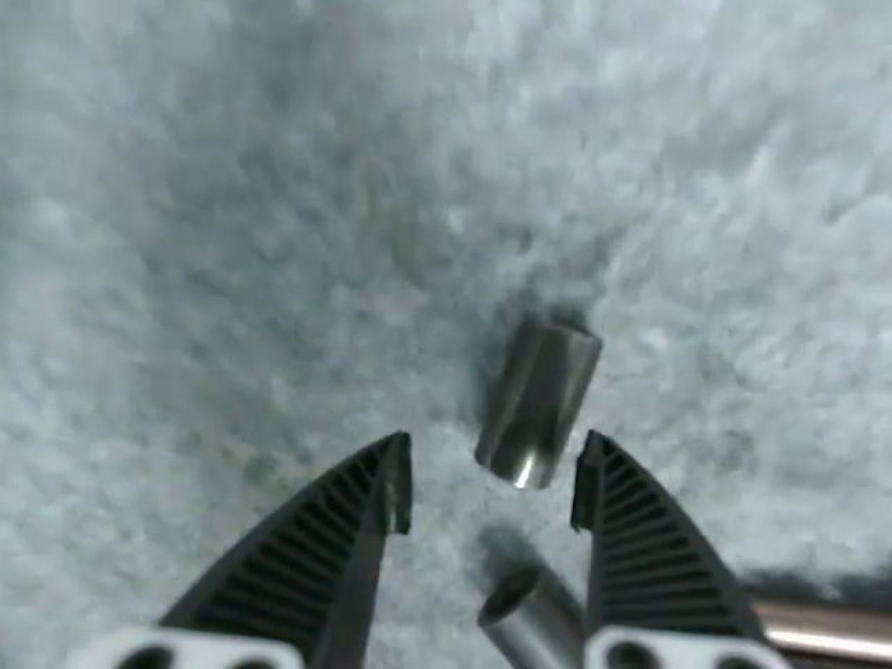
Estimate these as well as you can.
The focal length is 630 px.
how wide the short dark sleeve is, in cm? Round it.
2 cm.
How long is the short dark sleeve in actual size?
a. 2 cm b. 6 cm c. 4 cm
c. 4 cm
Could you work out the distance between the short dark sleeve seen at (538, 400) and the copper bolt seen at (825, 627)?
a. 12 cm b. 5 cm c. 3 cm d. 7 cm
d. 7 cm
